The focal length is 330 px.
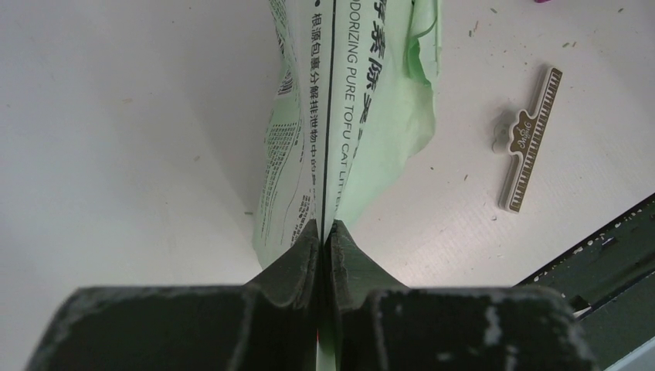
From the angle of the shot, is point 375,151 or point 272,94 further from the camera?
point 272,94

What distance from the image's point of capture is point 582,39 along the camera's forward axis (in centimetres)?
33.3

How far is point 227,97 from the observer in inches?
12.77

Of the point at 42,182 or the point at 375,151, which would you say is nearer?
the point at 375,151

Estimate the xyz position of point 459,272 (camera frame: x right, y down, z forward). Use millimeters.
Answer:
(134, 87, 337)

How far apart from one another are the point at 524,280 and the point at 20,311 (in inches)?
19.94

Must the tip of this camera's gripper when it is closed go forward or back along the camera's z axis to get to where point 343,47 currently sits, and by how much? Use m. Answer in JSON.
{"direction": "back", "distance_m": 0.027}

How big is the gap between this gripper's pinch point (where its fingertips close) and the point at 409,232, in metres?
0.205

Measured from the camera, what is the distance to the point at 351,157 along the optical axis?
0.398 ft

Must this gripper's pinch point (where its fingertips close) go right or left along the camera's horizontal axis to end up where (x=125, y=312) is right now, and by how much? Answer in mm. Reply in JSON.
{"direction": "left", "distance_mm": 19}

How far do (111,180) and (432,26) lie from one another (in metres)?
0.321

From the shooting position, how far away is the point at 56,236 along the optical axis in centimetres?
32.4

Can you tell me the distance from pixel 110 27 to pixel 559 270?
51.0 cm

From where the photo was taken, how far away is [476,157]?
1.095 feet

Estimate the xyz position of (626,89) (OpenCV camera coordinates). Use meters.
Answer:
(0.303, -0.100, 0.336)

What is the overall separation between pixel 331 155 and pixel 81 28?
13.49 inches

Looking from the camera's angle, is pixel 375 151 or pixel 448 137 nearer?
pixel 375 151

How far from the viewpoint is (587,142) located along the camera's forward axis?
337 mm

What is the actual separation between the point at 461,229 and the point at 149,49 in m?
0.357

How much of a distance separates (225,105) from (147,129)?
7.9 cm

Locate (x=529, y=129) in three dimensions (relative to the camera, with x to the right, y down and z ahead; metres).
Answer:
(0.195, -0.056, 0.321)

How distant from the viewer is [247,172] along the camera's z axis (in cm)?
32.8

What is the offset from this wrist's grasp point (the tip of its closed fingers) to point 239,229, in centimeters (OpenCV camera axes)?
(-8.8, 2.5, 18.0)

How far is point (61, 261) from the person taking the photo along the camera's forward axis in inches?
12.80

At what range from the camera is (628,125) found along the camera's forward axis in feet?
1.106
